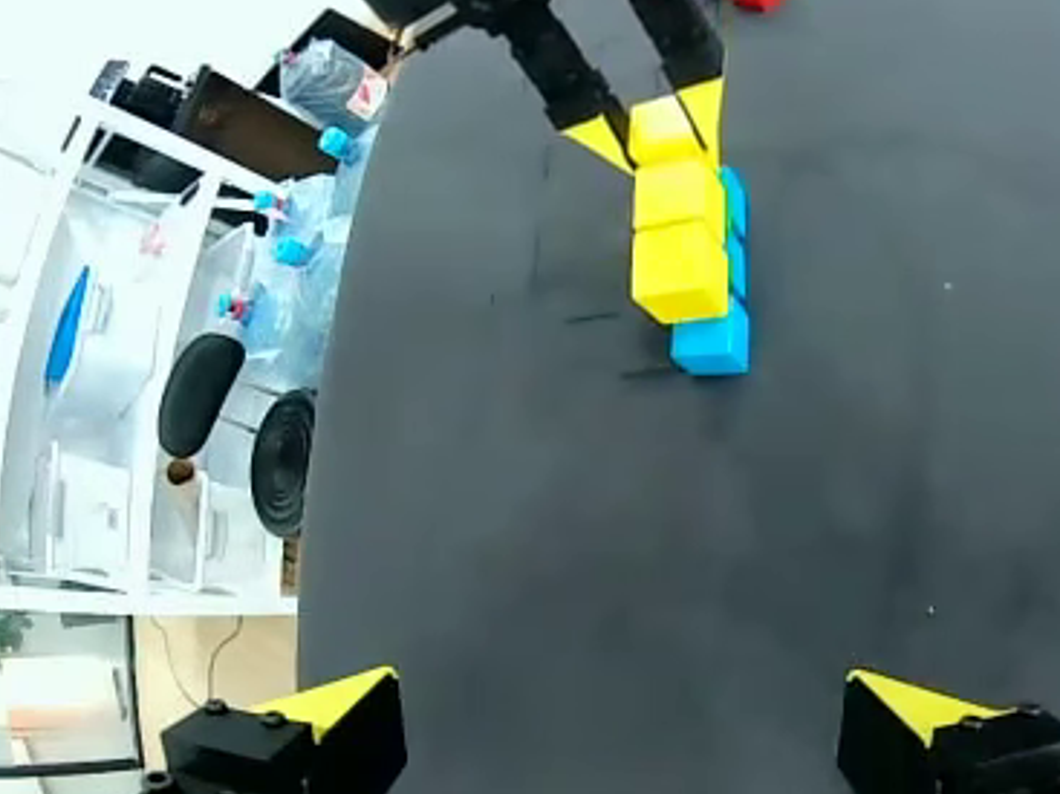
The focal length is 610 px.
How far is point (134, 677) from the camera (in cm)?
219.7
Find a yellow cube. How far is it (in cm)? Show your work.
Pixel: (683, 272)
Opposite edges: (633, 272), (726, 272)
Size in the image = 726 - 633 = 93 px
True size ≈ 3.6 cm
Depth = focal length * true size / size in the image = 610 * 3.6 / 93 = 23.6 cm
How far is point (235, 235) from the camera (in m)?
1.384
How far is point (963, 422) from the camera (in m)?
0.245
